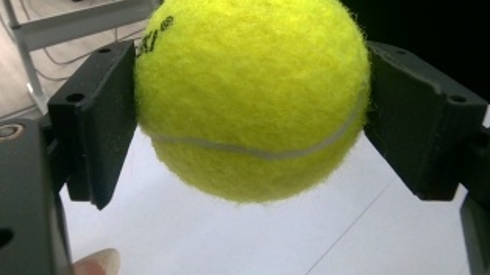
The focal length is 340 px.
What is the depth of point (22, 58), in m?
1.655
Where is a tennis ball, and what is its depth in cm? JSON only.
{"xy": [252, 66], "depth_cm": 8.5}
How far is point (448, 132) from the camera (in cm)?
7.7
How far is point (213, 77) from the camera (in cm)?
8.7
